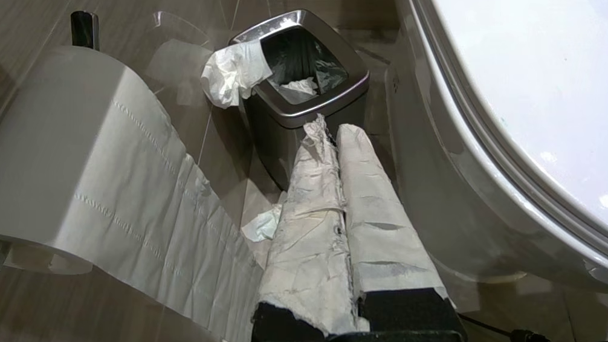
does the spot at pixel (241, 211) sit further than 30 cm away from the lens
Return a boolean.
True
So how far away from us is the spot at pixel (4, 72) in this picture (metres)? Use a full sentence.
The distance between the lens and the spot at pixel (4, 72) is 0.230 m.
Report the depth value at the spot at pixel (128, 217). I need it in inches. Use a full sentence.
The spot at pixel (128, 217) lies at roughly 8.0 in from the camera.
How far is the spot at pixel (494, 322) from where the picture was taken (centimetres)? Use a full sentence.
From the lens, the spot at pixel (494, 322) is about 67.6 cm away.
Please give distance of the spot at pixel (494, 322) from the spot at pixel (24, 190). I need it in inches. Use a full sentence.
The real-world distance between the spot at pixel (494, 322) and the spot at pixel (24, 190) is approximately 28.5 in.
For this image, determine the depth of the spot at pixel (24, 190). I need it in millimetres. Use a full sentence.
The spot at pixel (24, 190) sits 156 mm from the camera.
